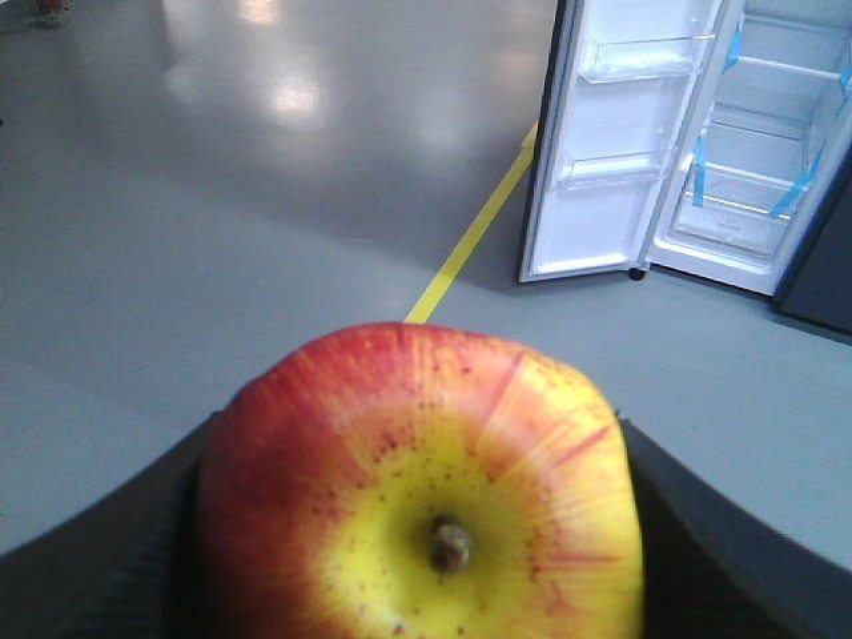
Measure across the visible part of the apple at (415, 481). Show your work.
True span ≈ 6.1 cm
Edges: (200, 481), (630, 481)
Span in pixels = 630 − 200 = 430 px
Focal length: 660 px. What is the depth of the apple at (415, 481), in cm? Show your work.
Distance = focal length × true span ÷ span in pixels = 660 × 6.1 ÷ 430 = 9.4 cm
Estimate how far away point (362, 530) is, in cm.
8.7
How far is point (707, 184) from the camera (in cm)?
179.9
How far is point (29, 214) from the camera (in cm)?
212.6
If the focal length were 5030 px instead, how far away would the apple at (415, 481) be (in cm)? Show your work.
Distance = focal length × true span ÷ span in pixels = 5030 × 6.1 ÷ 430 = 71.4 cm
